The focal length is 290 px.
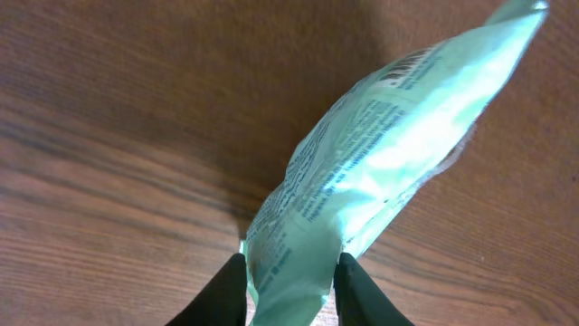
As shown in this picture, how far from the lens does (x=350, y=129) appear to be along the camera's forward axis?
9.2 centimetres

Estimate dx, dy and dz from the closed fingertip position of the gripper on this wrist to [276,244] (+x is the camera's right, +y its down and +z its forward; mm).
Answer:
(-3, -9, -4)

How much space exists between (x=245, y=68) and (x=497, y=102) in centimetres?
15.7

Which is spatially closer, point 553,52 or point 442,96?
point 442,96

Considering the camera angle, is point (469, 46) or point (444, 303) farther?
point (444, 303)

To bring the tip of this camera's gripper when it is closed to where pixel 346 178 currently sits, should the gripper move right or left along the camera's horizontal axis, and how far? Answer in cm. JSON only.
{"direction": "right", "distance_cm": 1.8}

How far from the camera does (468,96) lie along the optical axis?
0.270 ft

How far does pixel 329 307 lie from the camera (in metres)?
0.168

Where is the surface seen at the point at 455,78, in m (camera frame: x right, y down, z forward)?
(0.047, -0.023, 0.082)

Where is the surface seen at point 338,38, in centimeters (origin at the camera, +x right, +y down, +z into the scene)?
(2.5, -6.0, 14.3)

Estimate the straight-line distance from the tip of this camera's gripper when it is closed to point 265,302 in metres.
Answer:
0.012

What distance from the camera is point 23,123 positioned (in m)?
0.111

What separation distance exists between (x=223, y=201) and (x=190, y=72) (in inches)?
2.35

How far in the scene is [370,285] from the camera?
0.233 ft

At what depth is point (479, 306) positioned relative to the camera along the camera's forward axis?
0.681ft

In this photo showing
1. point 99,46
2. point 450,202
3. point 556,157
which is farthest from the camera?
point 556,157

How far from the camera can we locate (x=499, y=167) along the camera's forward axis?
191mm

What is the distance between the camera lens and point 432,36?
159mm

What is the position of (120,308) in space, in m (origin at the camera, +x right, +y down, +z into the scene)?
(-0.076, 0.067, 0.133)

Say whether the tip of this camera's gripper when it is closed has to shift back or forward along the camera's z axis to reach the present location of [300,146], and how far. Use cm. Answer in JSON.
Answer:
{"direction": "forward", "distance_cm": 3.4}

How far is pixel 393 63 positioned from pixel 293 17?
59 millimetres

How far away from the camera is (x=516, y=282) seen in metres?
0.216

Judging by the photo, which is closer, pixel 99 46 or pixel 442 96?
pixel 442 96

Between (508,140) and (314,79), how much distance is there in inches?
5.58

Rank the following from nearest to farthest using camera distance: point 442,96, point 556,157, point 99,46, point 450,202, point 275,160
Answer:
1. point 442,96
2. point 99,46
3. point 275,160
4. point 450,202
5. point 556,157

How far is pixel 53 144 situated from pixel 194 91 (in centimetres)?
5.9

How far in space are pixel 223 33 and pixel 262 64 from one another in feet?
0.070
